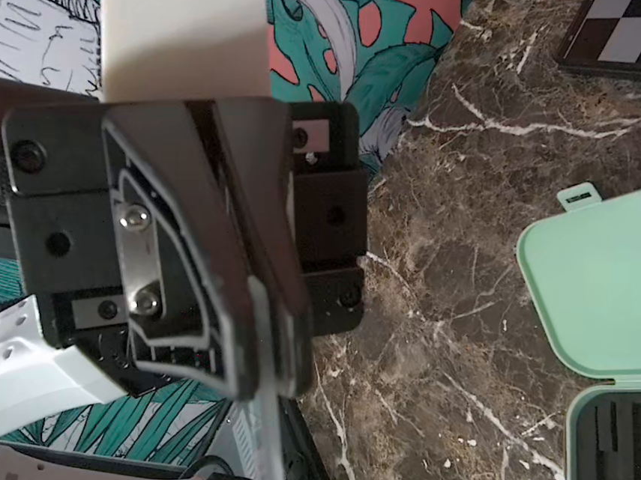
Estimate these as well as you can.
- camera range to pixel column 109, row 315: 5.5 inches
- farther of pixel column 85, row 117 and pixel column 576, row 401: Pixel column 576, row 401
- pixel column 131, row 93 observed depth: 4.9 inches
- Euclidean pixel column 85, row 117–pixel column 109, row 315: 2.0 inches
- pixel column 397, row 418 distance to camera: 19.4 inches
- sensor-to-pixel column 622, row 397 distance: 13.2 inches
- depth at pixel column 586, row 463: 13.2 inches
